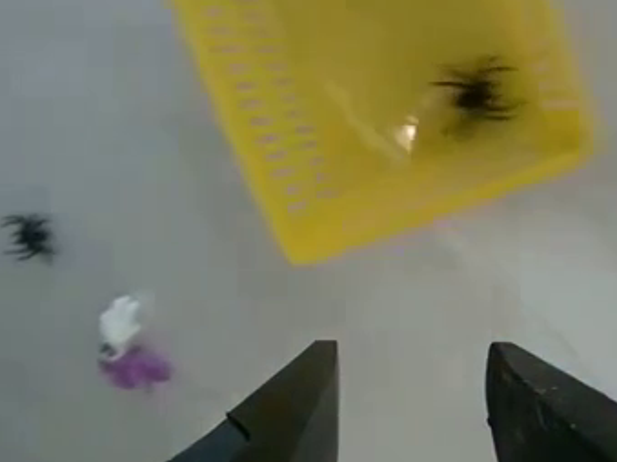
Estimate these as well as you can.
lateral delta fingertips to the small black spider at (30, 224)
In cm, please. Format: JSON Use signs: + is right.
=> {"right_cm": -19.0}
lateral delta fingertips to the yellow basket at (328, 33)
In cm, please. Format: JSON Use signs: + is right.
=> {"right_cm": -2.9}
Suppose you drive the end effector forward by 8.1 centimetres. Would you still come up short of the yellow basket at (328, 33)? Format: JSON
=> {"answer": true}
